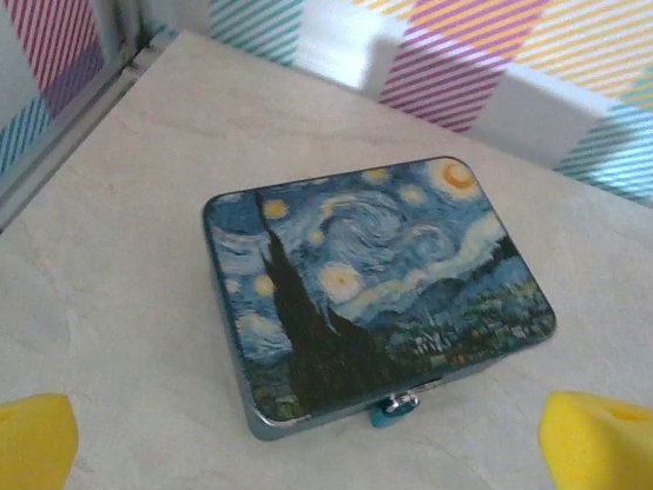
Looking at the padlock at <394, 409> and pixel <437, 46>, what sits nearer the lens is the padlock at <394, 409>.
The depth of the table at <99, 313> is 0.285 m.
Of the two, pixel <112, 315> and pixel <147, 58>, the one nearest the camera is pixel <112, 315>.
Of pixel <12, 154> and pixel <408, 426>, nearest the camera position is pixel <408, 426>.
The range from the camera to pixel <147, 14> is 0.432 m.
